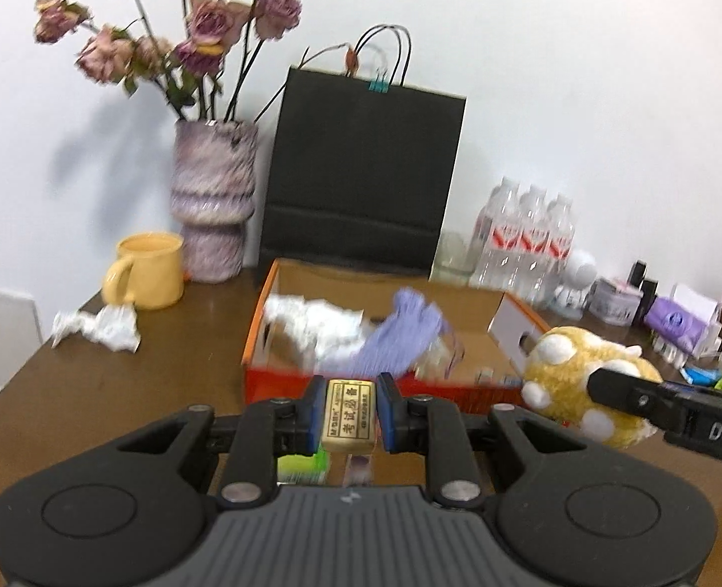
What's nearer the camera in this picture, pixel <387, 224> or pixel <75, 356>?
Pixel <75, 356>

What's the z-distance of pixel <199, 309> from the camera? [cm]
46.3 centimeters

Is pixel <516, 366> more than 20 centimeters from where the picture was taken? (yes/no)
Yes

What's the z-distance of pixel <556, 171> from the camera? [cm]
62.5 centimeters

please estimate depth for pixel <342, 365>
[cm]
31.4 centimeters

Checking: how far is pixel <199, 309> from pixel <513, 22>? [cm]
70.8 centimeters

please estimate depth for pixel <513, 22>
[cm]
50.3 centimeters

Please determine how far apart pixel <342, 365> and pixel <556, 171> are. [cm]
58.2 centimeters

